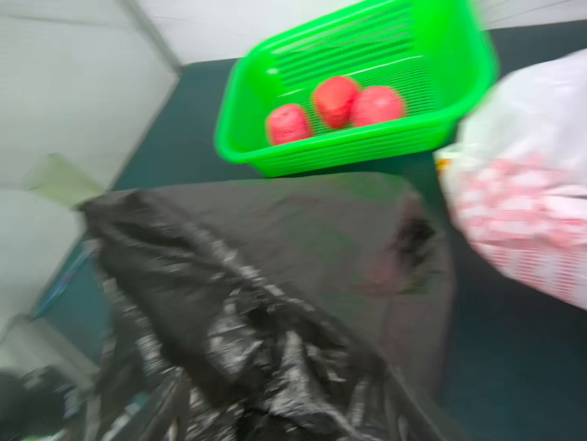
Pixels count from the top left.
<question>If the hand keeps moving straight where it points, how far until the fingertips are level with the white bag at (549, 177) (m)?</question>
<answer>About 0.184 metres</answer>
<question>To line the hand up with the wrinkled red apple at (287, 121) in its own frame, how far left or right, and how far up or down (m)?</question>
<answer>0.009 metres to the right; 0.049 metres up</answer>
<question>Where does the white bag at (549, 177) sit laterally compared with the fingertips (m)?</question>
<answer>0.250 metres to the right</answer>
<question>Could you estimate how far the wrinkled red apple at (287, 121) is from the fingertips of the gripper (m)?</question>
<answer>About 0.394 metres</answer>
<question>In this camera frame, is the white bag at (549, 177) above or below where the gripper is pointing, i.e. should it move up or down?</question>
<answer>Up</answer>
